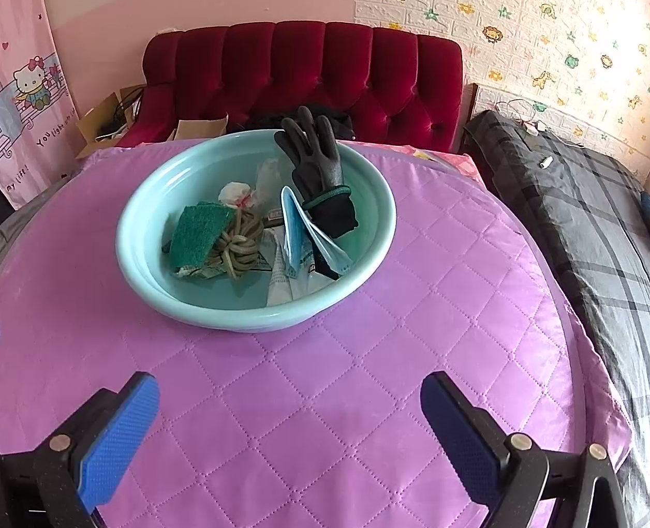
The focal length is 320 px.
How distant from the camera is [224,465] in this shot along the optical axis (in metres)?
0.223

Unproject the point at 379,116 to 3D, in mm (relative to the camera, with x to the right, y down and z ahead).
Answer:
(213, -553, 1090)

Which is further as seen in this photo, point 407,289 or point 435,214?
point 435,214

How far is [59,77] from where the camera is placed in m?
0.940

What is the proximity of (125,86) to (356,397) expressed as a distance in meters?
1.626

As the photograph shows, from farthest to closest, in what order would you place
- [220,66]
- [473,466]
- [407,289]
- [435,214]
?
[220,66]
[435,214]
[407,289]
[473,466]

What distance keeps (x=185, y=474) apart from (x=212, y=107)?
1.196 meters

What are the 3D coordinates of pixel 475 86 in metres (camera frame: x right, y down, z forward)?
(0.669, -0.772, 1.116)

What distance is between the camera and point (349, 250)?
1.080 ft

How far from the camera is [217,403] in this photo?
0.850ft

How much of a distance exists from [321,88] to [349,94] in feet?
0.343

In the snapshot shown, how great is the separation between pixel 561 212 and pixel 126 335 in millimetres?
1136

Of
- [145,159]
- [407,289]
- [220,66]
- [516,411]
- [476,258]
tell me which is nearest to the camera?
[516,411]

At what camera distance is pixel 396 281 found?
0.349 meters

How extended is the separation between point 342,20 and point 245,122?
57.5cm

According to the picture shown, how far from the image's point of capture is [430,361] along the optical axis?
0.288 meters

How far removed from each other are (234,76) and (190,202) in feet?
2.989

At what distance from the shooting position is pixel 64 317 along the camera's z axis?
29.0 centimetres

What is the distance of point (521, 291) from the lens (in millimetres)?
339

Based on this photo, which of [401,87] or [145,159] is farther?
[401,87]

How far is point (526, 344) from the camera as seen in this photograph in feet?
0.970

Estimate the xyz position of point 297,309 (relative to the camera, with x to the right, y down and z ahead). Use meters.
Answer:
(-0.018, 0.031, 0.216)

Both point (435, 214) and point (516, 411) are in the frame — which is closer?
point (516, 411)
